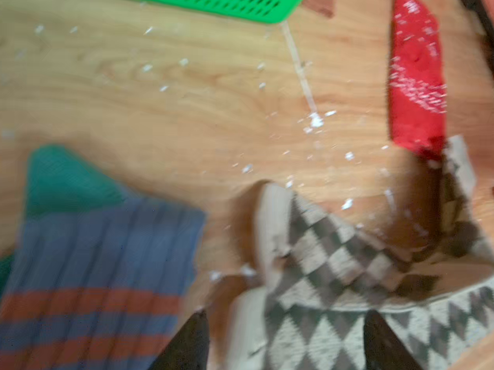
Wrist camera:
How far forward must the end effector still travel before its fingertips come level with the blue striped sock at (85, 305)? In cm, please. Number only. 2.1
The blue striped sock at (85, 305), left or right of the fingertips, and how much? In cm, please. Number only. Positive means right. -9.2
